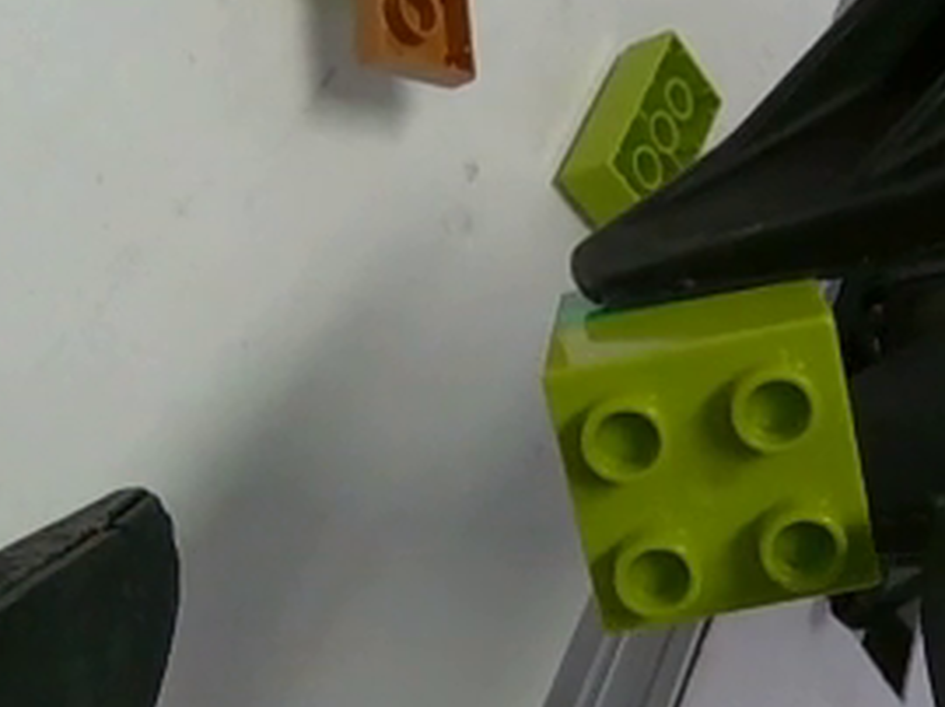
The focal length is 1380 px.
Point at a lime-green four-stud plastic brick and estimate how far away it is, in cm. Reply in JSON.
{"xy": [705, 449], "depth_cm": 14.8}
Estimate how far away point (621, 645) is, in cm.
41.3
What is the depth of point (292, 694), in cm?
31.9
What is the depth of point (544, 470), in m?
0.398
